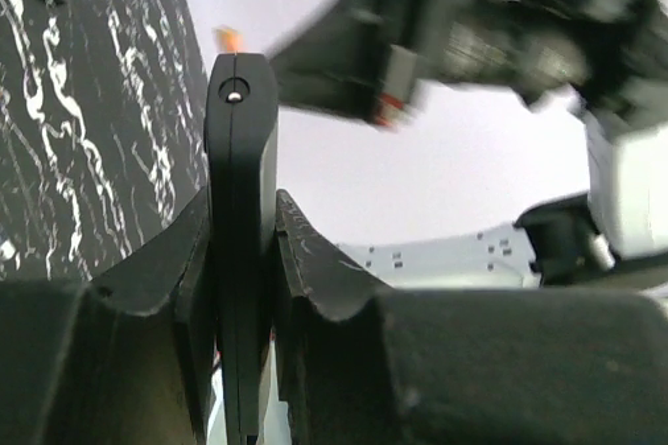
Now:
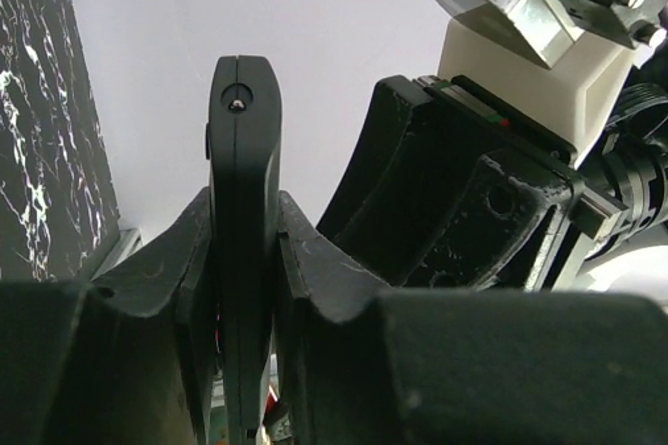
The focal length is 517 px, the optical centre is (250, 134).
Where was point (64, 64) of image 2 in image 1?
[178, 41]
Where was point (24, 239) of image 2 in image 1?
[153, 193]
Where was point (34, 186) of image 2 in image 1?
[159, 149]
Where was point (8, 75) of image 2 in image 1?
[133, 52]
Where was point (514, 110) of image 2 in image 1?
moved
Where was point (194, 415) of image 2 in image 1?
on the gripper
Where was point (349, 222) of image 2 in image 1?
moved
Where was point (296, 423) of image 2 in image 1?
on the gripper
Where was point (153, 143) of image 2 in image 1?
hidden
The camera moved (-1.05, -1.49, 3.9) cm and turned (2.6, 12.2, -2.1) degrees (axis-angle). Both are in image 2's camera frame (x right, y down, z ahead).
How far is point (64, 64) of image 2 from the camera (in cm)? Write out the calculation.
Same point in image 1: (178, 41)
Lens distortion: small
With the camera's turn undone = (178, 41) rotated by (-2.6, -12.2, 2.1) degrees = (65, 56)
Shift in y = 56 - 64 = -8 px, too small to triangulate
Depth ~ 62.4 cm
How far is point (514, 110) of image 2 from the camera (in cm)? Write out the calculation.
Same point in image 1: it moved, so can't triangulate
Depth ~ 16.7 cm
